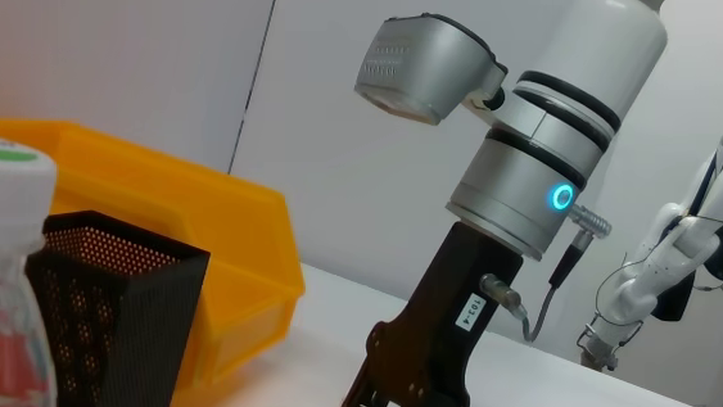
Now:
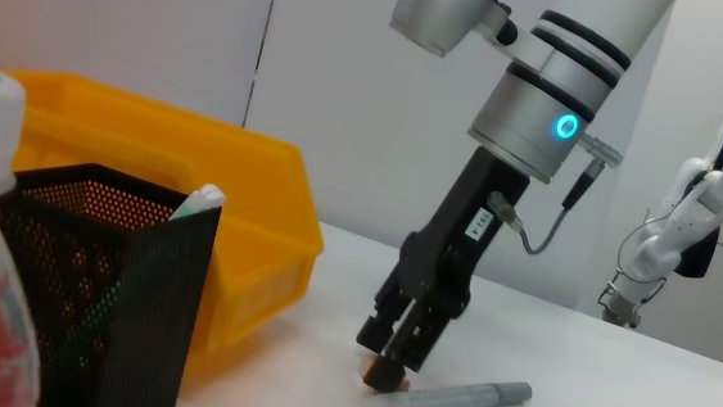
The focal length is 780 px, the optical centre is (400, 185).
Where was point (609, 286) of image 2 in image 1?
[587, 329]
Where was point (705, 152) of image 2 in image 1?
[681, 197]
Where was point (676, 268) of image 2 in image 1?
[652, 312]
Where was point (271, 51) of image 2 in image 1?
[259, 98]
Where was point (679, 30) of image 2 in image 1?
[656, 78]
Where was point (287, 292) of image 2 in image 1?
[269, 332]
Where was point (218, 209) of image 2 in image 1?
[208, 256]
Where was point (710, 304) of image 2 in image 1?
[687, 348]
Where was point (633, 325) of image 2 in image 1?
[611, 368]
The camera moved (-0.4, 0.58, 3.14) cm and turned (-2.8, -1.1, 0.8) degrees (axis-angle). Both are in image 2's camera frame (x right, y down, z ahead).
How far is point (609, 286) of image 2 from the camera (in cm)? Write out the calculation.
In image 1: (587, 329)
Lens distortion: small
With the camera's turn undone = (587, 329) rotated by (2.8, 1.1, -0.8) degrees = (603, 288)
Disparity in x = 603 - 609 = -6 px, too small to triangulate
Estimated depth ≈ 200.2 cm
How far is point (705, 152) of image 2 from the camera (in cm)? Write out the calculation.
In image 1: (681, 197)
Lens distortion: small
With the camera's turn undone = (681, 197) rotated by (2.8, 1.1, -0.8) degrees = (698, 155)
Disparity in x = 698 - 705 = -7 px, too small to triangulate
Estimated depth ≈ 230.3 cm
